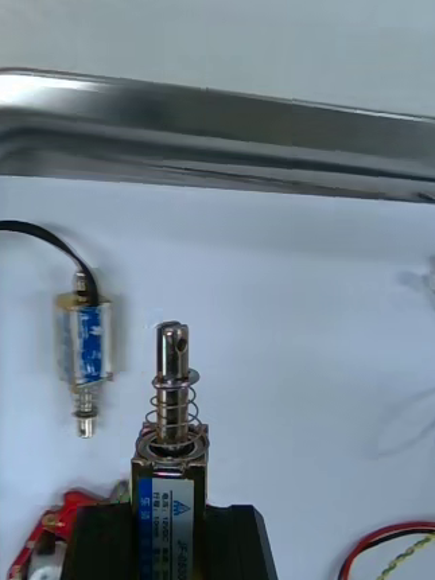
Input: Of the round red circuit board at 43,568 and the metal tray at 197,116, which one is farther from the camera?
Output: It's the round red circuit board.
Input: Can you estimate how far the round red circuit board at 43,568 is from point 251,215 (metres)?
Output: Around 0.144 metres.
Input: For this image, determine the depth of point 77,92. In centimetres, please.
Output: The camera is 13.4 centimetres from point 77,92.
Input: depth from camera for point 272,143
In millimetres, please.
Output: 147 millimetres or so.
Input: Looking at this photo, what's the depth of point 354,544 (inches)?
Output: 9.1 inches.
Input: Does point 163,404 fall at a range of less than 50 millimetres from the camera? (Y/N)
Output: N
